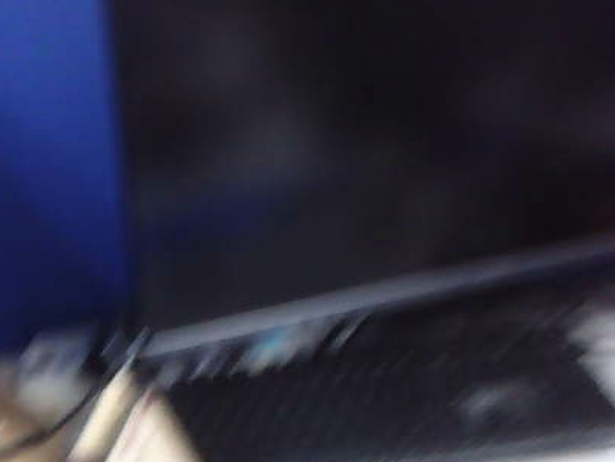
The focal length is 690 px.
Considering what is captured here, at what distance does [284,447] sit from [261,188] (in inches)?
8.91

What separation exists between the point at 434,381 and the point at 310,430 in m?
0.130

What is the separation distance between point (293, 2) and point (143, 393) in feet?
0.925

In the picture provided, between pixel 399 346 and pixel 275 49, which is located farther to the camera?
pixel 399 346

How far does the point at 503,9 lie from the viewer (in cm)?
50.6

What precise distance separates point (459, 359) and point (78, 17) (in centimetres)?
45.4

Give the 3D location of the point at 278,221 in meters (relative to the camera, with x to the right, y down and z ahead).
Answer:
(-0.022, -0.007, 0.517)

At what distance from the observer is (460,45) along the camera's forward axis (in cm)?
50.6

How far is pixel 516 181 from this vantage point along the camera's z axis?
23.30 inches

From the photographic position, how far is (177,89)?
43.5 cm

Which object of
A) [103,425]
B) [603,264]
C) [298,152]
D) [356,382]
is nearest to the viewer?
[103,425]

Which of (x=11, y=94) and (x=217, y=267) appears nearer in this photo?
(x=217, y=267)

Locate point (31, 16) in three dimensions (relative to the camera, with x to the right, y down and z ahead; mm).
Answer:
(-221, -172, 561)

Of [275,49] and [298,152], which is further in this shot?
[298,152]

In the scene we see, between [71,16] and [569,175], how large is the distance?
1.428 ft

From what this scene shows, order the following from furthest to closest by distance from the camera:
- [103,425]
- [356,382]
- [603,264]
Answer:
[603,264]
[356,382]
[103,425]

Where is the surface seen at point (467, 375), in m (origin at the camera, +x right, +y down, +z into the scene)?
(0.147, 0.134, 0.649)

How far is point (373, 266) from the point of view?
0.575 m

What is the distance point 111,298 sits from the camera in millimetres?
714

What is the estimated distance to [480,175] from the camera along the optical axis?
0.573 meters

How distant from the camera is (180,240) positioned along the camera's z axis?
0.489m

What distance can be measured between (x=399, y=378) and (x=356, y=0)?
13.47 inches

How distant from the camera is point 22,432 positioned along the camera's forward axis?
23.61 inches
